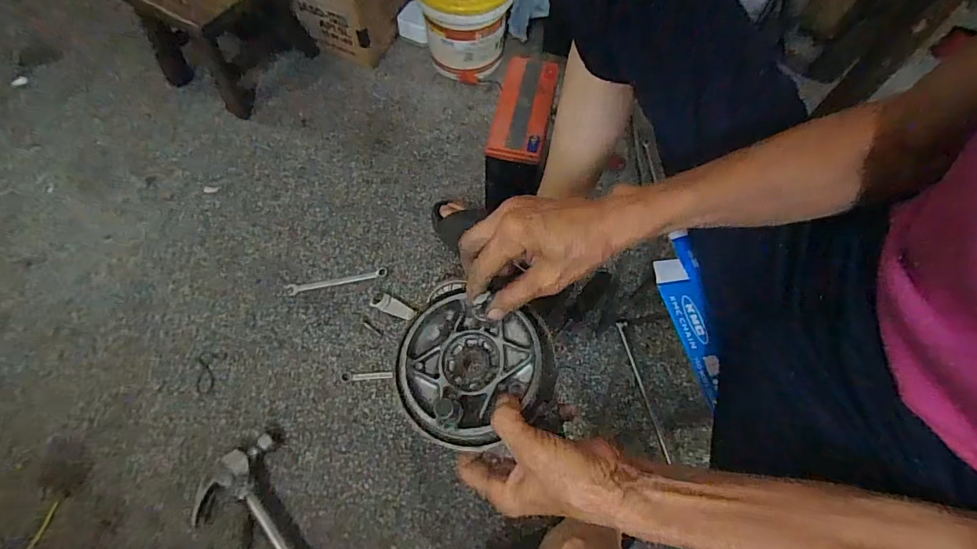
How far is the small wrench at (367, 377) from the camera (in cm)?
64.6
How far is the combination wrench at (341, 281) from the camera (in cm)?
70.3
